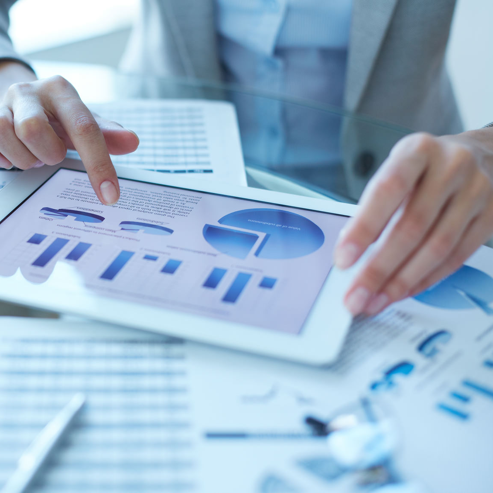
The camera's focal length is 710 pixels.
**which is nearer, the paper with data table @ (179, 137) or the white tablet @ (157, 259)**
the white tablet

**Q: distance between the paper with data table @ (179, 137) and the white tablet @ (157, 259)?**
~20.0 centimeters

